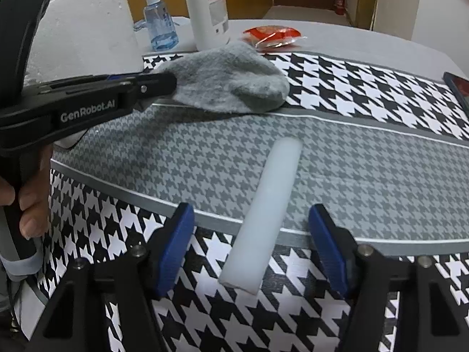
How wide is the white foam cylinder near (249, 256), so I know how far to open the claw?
about 2.2 cm

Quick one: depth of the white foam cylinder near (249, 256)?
about 11.2 cm

